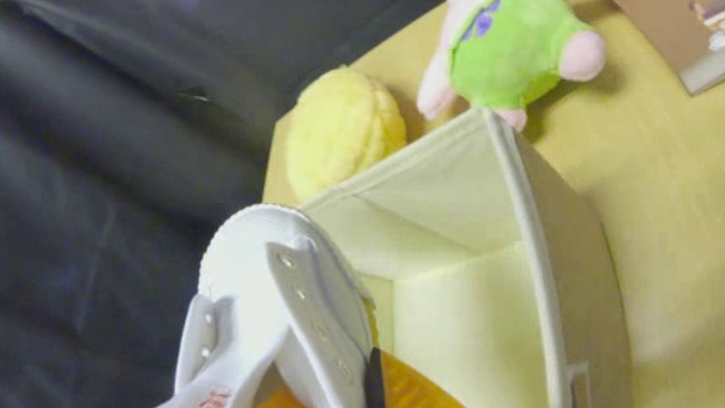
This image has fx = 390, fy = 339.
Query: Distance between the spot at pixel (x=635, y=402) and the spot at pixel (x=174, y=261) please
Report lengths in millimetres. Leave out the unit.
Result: 767
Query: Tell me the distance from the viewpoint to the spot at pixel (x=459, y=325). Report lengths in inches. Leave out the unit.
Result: 11.5
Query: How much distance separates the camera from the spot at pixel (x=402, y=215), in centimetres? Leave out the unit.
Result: 23.9
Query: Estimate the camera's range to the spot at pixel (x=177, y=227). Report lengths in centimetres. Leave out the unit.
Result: 73.6
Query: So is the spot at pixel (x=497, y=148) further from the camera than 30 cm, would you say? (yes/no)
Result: no
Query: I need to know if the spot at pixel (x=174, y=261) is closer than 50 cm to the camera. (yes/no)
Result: no
